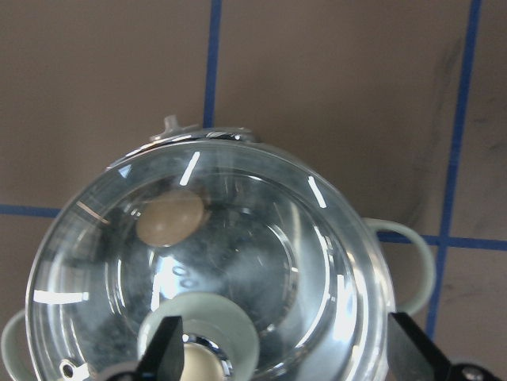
the lid at (203, 230) horizontal side vs hand: Left.
the lid at (203, 230) vertical misalignment, end effector frame: Up: 1.2 centimetres.
